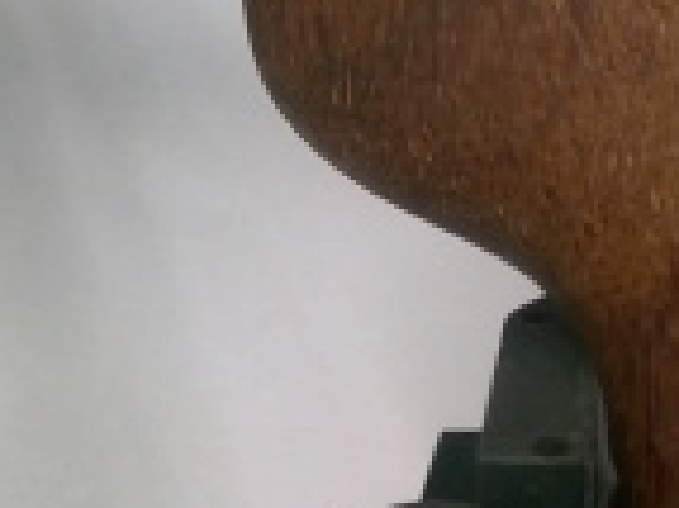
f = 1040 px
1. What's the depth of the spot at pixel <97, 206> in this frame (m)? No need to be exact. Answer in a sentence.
The spot at pixel <97, 206> is at a depth of 0.30m.
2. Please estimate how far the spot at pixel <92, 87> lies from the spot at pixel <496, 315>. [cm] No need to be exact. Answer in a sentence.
distance from the spot at pixel <92, 87> to the spot at pixel <496, 315> is roughly 15cm
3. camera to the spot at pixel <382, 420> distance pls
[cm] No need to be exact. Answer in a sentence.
From the lens, the spot at pixel <382, 420> is about 24cm away.
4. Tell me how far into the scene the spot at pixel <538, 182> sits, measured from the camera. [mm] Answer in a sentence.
The range from the camera to the spot at pixel <538, 182> is 85mm.
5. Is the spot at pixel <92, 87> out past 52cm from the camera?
nope
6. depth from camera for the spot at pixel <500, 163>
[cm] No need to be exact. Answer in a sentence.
The camera is separated from the spot at pixel <500, 163> by 9cm.
